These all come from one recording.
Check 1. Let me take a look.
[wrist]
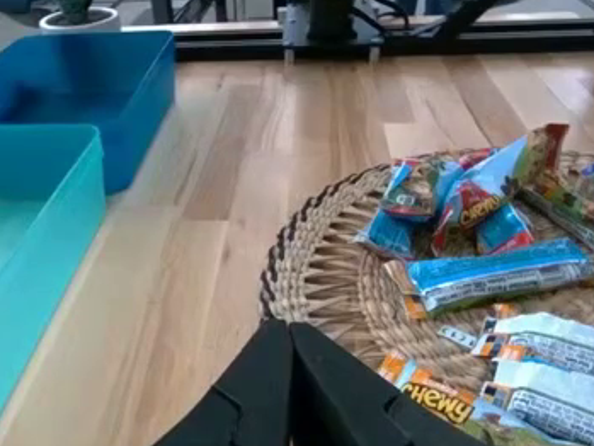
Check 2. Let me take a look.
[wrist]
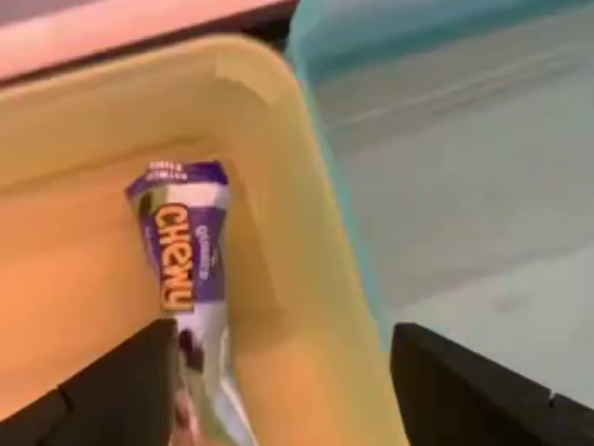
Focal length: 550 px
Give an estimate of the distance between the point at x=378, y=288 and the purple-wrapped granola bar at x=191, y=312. About 3.0 inches
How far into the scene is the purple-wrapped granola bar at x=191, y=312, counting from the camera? About 6.7 inches
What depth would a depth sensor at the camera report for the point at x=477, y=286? About 8.4 inches
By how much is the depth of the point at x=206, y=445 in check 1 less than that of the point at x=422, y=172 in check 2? 6.2 inches
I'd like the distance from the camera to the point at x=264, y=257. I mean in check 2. About 8.2 inches
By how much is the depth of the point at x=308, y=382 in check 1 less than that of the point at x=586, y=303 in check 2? 5.6 inches
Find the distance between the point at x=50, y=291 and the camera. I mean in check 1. About 12.7 inches
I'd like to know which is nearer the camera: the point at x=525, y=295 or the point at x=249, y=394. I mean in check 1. The point at x=249, y=394
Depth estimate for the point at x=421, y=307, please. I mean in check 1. About 13.0 inches
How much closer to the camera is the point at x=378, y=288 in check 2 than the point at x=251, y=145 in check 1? 12.7 inches
